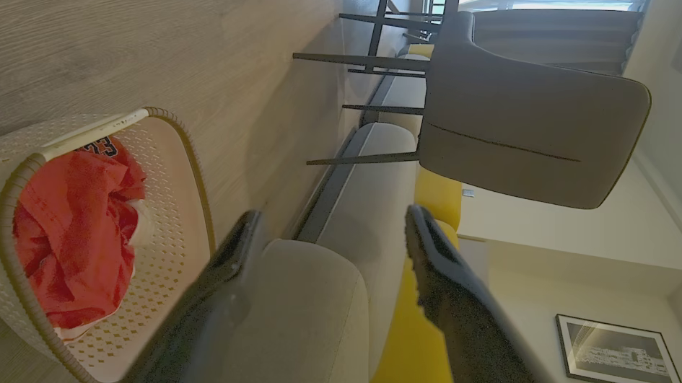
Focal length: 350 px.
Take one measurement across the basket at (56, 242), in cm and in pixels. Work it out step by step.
Actual span ~ 24.8 cm
Edges: (0, 317), (157, 108)
Span in pixels = sqrt((157 - 0)**2 + (317 - 108)**2) = 261 px
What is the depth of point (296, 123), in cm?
115.1
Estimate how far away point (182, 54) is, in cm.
62.1
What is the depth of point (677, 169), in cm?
287.2
